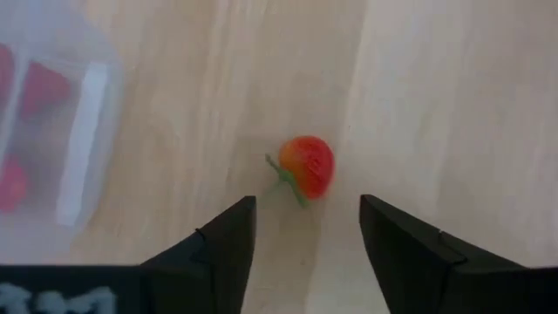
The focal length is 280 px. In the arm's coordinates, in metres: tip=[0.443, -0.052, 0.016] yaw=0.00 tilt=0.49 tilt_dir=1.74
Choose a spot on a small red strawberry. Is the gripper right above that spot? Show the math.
Small red strawberry: at (309, 166)
Going straight down, the gripper lands at: (307, 203)
Offset right in the picture ≈ 0.001 m
Offset up in the picture ≈ 0.017 m
Picture right, in the arm's axes = (cos(yaw), sin(yaw)) = (cos(0.00), sin(0.00)) = (1.000, 0.000)
Picture up, in the arm's axes = (-sin(yaw), cos(yaw)) = (0.000, 1.000)
Move = offset right × picture right + offset up × picture up = 0.001 × (1.000, 0.000) + 0.017 × (0.000, 1.000) = (0.001, 0.017) m
New position = tip + move = (0.443, -0.052) + (0.001, 0.017) = (0.444, -0.035) m
Length of the move = √(0.001² + 0.017²) = 0.017 m
Lined up (within 0.02 m)? 0.017 < 0.02, so yes
